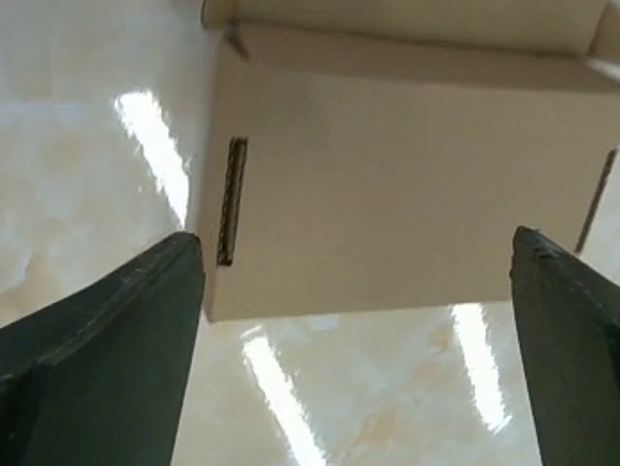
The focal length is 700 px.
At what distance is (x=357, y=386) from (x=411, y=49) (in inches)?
5.49

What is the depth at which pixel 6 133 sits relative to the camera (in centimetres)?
19.4

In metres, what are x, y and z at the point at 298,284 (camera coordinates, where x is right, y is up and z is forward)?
(-0.003, -0.015, 0.216)

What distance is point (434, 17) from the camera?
211mm

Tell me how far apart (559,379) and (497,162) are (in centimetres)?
11.1

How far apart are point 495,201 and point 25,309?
150mm

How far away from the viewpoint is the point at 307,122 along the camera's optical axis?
187 millimetres

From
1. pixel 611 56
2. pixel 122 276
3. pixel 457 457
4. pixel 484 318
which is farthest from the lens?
pixel 457 457

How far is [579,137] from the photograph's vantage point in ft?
0.713

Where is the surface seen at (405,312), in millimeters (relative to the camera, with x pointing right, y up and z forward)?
(37, -30, 272)

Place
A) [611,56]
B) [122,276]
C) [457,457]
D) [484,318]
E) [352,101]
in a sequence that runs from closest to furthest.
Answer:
[122,276] → [352,101] → [611,56] → [484,318] → [457,457]

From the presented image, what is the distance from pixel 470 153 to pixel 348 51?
4.8cm

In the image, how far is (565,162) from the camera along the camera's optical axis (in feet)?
0.725

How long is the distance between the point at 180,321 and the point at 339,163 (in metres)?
0.079

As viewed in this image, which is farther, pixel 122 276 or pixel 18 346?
pixel 122 276

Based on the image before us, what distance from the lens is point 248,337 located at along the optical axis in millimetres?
255

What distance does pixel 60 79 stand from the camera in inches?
7.51

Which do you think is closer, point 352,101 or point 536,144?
point 352,101

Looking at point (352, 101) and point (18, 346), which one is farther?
point (352, 101)

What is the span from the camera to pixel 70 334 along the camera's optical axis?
9.4 centimetres

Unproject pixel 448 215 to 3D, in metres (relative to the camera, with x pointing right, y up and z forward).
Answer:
(0.044, 0.005, 0.219)

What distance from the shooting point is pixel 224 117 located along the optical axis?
0.614 ft

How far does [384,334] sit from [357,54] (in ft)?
0.394
